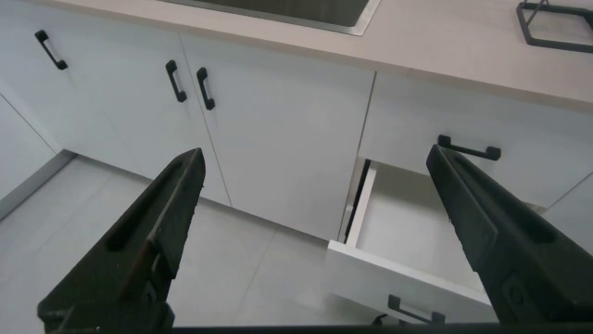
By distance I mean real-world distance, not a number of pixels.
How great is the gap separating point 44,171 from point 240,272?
889 mm

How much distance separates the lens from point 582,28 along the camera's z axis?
55.9cm

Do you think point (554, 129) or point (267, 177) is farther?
point (267, 177)

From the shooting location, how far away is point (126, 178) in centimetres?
121.3

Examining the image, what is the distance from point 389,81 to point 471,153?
19.2 centimetres

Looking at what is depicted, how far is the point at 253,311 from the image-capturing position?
931 millimetres

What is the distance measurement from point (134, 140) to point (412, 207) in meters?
0.841

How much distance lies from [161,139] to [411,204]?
28.33 inches

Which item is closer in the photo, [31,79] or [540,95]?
[540,95]

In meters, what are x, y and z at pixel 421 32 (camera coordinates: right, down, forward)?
(0.228, -0.251, 0.539)

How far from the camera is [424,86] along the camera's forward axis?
460 mm

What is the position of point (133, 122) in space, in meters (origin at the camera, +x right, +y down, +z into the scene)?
(-0.464, -0.141, 0.873)

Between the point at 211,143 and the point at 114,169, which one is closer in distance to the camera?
the point at 211,143

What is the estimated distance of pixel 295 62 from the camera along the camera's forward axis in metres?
0.518

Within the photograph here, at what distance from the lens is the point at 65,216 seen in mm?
1115

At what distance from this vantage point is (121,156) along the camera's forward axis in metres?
1.062

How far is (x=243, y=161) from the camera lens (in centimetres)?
80.4

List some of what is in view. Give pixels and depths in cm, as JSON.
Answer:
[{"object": "open drawer", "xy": [408, 231], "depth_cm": 72.8}]
